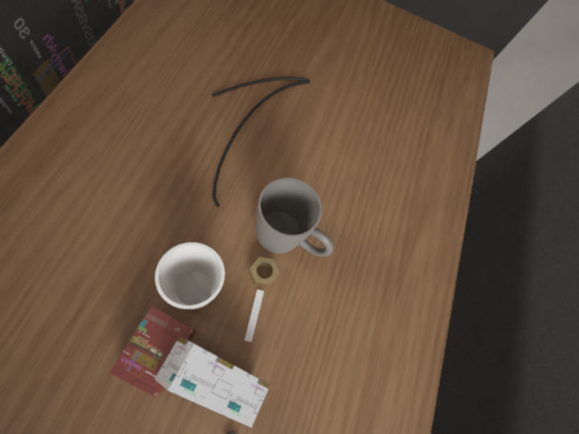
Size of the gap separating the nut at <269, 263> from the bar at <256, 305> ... 5 mm
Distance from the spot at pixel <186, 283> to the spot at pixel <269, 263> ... 102 mm
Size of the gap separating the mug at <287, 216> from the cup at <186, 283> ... 59 mm
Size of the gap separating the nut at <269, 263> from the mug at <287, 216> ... 11 mm
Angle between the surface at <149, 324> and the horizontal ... 0 degrees
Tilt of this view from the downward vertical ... 25 degrees
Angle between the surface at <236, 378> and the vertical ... 59 degrees
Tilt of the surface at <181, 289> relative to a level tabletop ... 1 degree
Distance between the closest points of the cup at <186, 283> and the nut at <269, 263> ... 42 mm
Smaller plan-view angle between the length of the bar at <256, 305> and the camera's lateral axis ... 78 degrees
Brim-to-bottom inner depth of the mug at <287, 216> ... 81 mm
